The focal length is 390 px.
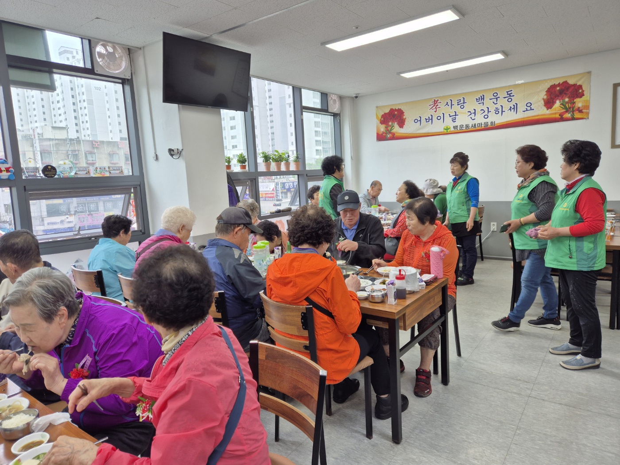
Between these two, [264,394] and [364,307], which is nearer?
[264,394]

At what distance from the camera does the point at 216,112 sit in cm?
443

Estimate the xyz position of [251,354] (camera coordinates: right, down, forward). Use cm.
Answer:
(-22, 47, 148)

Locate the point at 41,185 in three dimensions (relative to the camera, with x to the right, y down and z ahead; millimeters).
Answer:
(-2552, -448, 3684)

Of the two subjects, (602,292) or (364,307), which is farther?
(602,292)

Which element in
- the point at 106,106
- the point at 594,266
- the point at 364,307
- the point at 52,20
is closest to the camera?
the point at 364,307

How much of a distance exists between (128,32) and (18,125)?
1336 millimetres

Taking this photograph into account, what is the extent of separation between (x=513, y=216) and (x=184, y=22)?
343 centimetres

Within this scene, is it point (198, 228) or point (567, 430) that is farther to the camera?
point (198, 228)

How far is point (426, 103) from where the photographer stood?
659 centimetres

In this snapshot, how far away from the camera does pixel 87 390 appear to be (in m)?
1.11

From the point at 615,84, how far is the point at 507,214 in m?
2.14

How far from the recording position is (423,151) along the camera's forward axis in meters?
6.76

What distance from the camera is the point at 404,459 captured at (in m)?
1.93

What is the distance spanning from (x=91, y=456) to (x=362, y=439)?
60.4 inches

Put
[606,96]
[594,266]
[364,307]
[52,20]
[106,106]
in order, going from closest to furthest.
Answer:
[364,307]
[594,266]
[52,20]
[106,106]
[606,96]

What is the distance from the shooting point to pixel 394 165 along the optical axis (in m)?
7.12

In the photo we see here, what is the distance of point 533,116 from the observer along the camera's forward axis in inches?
224

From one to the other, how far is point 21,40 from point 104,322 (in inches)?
144

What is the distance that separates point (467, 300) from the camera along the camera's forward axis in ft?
14.0

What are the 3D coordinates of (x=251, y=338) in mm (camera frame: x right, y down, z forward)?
(-352, 641, 2344)

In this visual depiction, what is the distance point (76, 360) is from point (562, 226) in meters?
2.93

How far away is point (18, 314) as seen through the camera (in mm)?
1246
